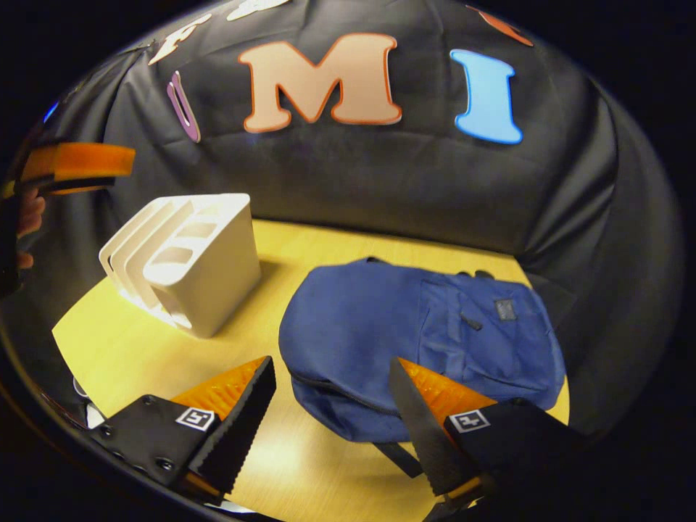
Operator: Please compare pixel 139,251 and pixel 380,182 and say which is nearer to the camera. Answer in JSON.
Robot: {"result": "pixel 139,251"}
Operator: How much greater is the camera distance to pixel 431,245 than to pixel 288,120 (millimetres)? Answer in JSON.
Robot: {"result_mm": 133}
Operator: Given pixel 366,235 and pixel 188,348, return the one closer to the camera. Answer in JSON.
Robot: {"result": "pixel 188,348"}
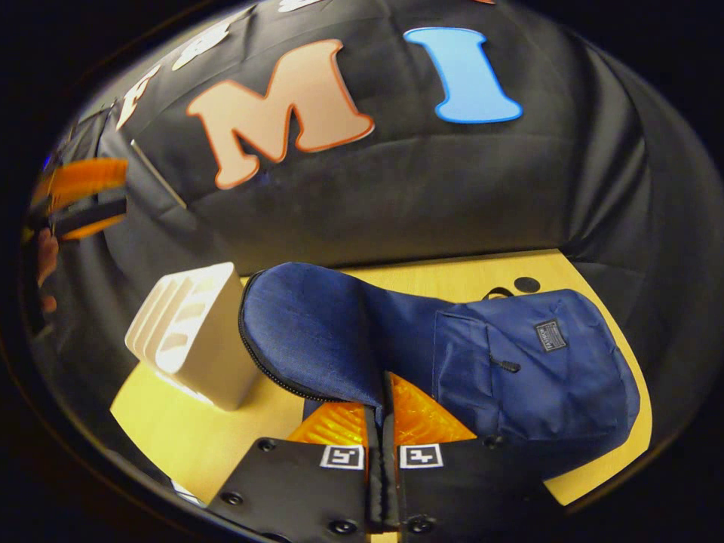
Operator: Please compare pixel 340,446 and pixel 292,246 and say which is nearer to the camera. Answer in JSON.
Robot: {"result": "pixel 340,446"}
Operator: Given pixel 317,323 and pixel 207,162, return the one closer to the camera. Answer in JSON.
Robot: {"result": "pixel 317,323"}
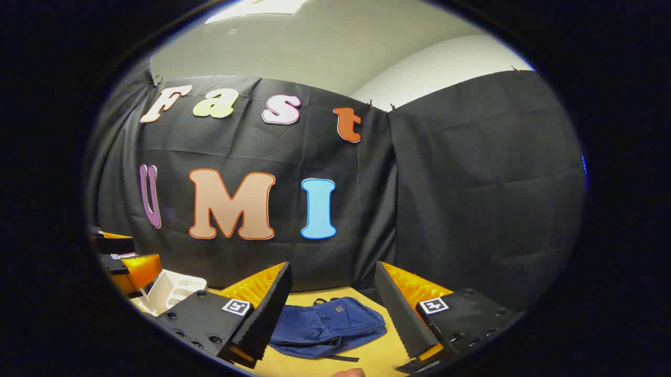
Operator: Please compare pixel 424,231 and pixel 245,254 and say which is nearer to the camera. Answer in JSON.
Robot: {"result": "pixel 245,254"}
Operator: Given pixel 288,120 and pixel 234,150, return the one closer to the camera. Answer in JSON.
Robot: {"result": "pixel 234,150"}
